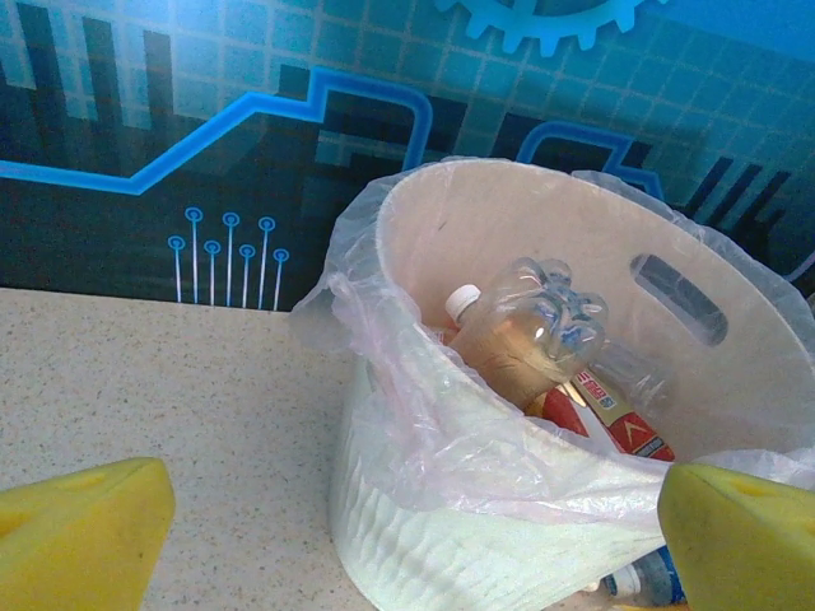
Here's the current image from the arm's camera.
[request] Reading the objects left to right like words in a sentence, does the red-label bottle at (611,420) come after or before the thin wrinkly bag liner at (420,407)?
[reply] after
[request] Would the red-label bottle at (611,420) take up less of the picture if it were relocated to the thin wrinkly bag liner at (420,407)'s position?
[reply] no
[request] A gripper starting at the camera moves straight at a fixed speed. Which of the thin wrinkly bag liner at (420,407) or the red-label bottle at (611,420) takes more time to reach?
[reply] the red-label bottle
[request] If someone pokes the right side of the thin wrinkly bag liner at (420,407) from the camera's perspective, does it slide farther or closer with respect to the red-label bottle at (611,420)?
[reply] farther
